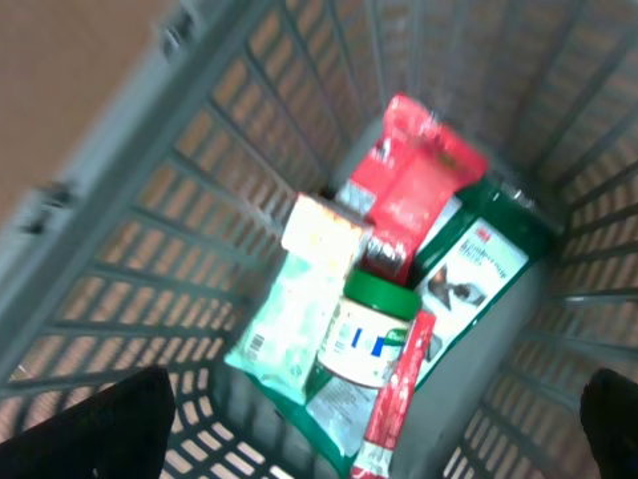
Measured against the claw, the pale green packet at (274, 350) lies left.
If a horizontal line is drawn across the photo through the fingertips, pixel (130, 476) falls below it.
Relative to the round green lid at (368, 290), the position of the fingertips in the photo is lower.
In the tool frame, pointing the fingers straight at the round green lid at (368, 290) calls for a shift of 0.004 metres left and 0.115 metres down.
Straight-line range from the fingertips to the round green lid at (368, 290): 0.248 metres.
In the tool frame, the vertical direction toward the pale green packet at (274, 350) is down.
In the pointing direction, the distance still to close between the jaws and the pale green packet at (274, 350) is 0.232 metres.
